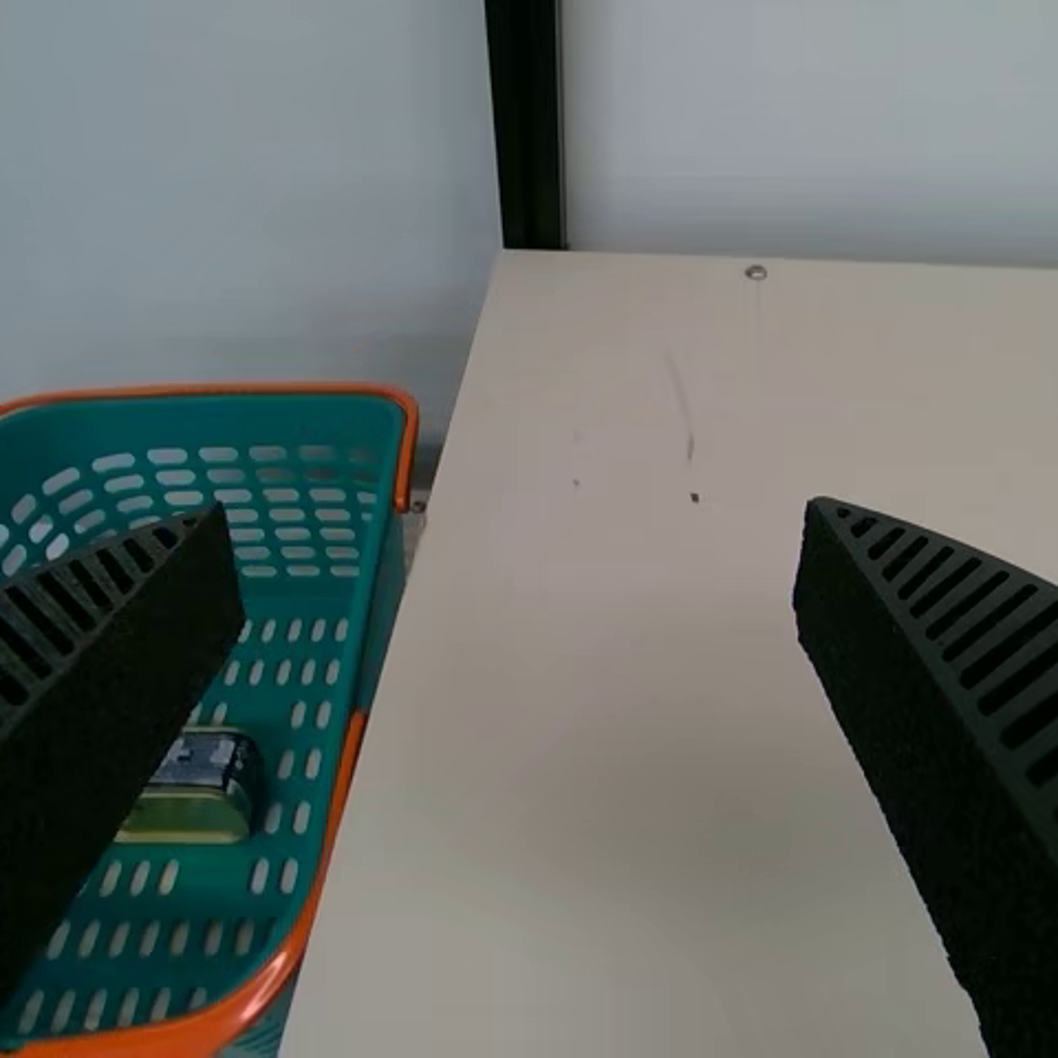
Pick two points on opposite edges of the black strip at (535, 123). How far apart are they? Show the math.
True size ~ 3.9 cm
Edges: (495, 125), (561, 123)
Size in the image = sqrt((561 - 495)**2 + (125 - 123)**2) = 66 px
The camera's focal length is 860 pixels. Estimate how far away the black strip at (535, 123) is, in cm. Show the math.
Distance from the camera = focal length * true size / size in the image = 860 * 3.9 / 66 = 50.8 cm
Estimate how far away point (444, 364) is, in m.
0.699
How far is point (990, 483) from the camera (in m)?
0.421
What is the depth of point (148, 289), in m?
0.666
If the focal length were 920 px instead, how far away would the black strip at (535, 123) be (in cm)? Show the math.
Distance from the camera = focal length * true size / size in the image = 920 * 3.9 / 66 = 54.4 cm
